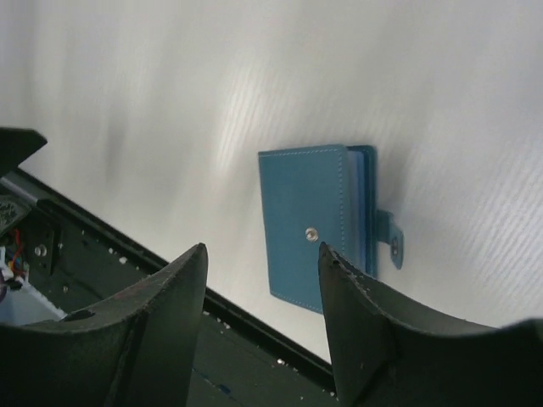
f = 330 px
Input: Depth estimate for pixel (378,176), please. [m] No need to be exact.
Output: 0.21 meters
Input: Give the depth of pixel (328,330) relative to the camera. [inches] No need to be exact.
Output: 5 inches
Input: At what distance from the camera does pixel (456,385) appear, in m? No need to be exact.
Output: 0.05 meters
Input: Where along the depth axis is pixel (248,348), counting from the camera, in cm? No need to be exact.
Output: 28 centimeters
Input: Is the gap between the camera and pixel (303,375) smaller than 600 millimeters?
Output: yes
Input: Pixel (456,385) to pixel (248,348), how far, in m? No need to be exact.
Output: 0.26 meters
